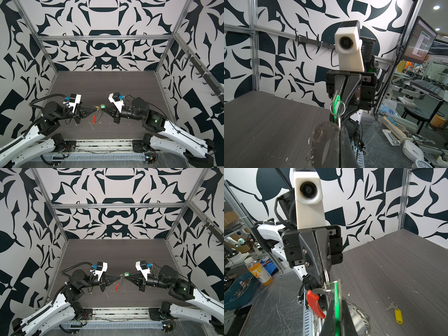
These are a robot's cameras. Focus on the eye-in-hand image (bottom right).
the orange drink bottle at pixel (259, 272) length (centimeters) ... 20.1
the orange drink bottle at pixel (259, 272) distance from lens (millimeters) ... 624
